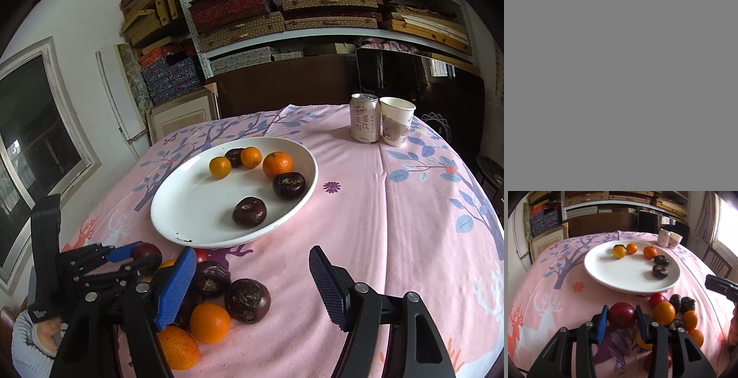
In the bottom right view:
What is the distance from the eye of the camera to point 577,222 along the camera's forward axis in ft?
2.445

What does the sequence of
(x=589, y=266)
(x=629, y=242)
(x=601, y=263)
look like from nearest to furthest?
(x=589, y=266)
(x=601, y=263)
(x=629, y=242)

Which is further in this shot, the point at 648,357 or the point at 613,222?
the point at 613,222

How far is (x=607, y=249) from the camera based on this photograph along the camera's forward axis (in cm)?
27.9

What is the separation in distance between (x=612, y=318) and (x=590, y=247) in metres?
0.325

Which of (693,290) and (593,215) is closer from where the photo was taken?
(693,290)

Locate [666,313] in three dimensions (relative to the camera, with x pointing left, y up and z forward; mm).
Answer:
(-63, -38, 110)

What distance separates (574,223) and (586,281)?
1037 mm

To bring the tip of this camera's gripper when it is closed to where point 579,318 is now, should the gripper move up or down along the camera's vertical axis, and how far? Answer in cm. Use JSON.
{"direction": "down", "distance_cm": 2.2}

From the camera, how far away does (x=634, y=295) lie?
0.176 meters

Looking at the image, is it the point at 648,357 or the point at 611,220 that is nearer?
the point at 648,357

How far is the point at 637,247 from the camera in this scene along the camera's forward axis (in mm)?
304

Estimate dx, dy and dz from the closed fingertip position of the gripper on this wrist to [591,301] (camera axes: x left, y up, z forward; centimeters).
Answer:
(5.7, 0.5, 2.9)

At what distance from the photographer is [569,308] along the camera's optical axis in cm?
14.4

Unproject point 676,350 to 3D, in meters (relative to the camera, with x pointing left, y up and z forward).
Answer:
(-0.046, -0.054, 0.048)

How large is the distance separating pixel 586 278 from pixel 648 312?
0.154 metres

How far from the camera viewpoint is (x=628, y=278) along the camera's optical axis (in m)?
0.198

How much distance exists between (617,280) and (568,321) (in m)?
0.131

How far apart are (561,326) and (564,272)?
0.509ft

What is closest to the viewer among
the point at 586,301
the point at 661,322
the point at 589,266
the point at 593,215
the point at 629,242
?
the point at 661,322

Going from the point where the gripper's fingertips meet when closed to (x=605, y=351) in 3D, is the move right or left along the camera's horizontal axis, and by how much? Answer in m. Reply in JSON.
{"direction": "left", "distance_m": 0.024}

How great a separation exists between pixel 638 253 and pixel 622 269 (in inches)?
4.42

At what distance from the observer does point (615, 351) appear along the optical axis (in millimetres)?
104

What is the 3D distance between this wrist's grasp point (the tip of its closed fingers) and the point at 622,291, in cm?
2.7

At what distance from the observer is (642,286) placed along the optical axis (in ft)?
0.594

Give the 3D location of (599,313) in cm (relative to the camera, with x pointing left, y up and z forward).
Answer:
(4.0, -4.7, 14.6)

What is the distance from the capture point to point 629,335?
123 mm
